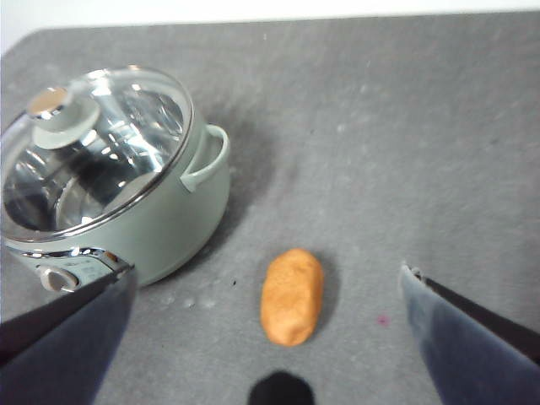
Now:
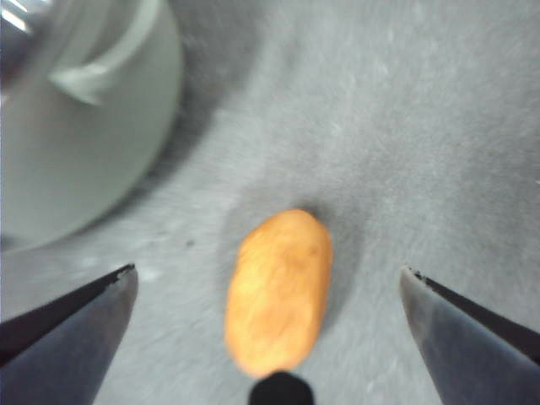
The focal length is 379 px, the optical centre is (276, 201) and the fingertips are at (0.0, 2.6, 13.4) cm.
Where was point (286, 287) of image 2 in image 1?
[294, 281]
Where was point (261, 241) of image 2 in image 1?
[278, 262]
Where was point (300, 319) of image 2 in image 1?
[304, 298]
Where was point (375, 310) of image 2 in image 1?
[353, 311]
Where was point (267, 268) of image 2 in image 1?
[283, 273]
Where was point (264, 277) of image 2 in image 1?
[281, 277]
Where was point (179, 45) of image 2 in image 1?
[229, 170]
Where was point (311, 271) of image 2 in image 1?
[309, 273]
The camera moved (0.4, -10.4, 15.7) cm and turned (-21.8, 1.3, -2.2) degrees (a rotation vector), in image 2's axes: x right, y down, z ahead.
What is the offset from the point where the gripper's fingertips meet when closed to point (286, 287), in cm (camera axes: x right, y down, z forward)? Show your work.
Same point in image 1: (294, 281)
Lens distortion: small
Corrected for the turn = (294, 281) rotated by (21.8, -1.3, 2.2) degrees = (285, 135)
Parallax in y = 135 - 287 = -152 px
Pixels from centre = 135 - 201 = -66 px
Depth = (focal length * move down - pixels from centre * move ahead) / parallax = (379 * (-10.4) - (-66) * 15.7) / (-152) = (-3941.6 - (-1036.2)) / (-152) = -2905.4 / (-152) = 19.1 cm
Right of the camera = (x - centre x) * depth / focal length = (286 - 276) * 19.1 / 379 = 0.5 cm
Down from the camera = (y - centre y) * depth / focal length = (287 - 201) * 19.1 / 379 = 4.3 cm
From the fingertips = (right, down, depth) - fingertips = (0.5, 4.3, 19.1) - (0.0, 2.6, 13.4) = (0.5, 1.7, 5.7) cm
Between the fingers? no
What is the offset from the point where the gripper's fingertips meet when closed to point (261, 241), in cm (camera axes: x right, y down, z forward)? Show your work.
Same point in image 1: (278, 262)
Lens distortion: small
Corrected for the turn = (278, 262) rotated by (21.8, -1.3, 2.2) degrees = (270, 116)
Parallax in y = 116 - 241 = -125 px
Pixels from centre = 116 - 201 = -85 px
Depth = (focal length * move down - pixels from centre * move ahead) / parallax = (379 * (-10.4) - (-85) * 15.7) / (-125) = (-3941.6 - (-1334.5)) / (-125) = -2607.1 / (-125) = 20.9 cm
Right of the camera = (x - centre x) * depth / focal length = (261 - 276) * 20.9 / 379 = -0.8 cm
Down from the camera = (y - centre y) * depth / focal length = (241 - 201) * 20.9 / 379 = 2.2 cm
From the fingertips = (right, down, depth) - fingertips = (-0.8, 2.2, 20.9) - (0.0, 2.6, 13.4) = (-0.8, -0.4, 7.5) cm
Between the fingers? no
